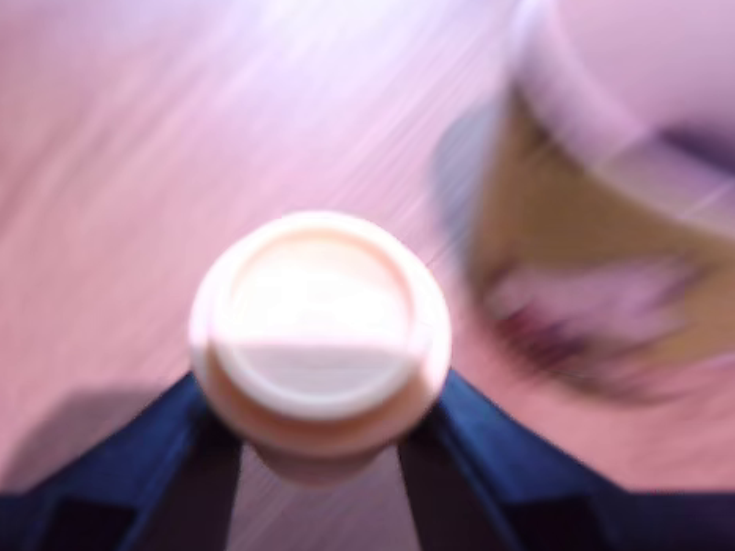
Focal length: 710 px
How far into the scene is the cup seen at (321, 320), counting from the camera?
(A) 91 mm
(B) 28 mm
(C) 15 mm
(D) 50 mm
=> (A)
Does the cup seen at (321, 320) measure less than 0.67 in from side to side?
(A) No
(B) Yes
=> (A)
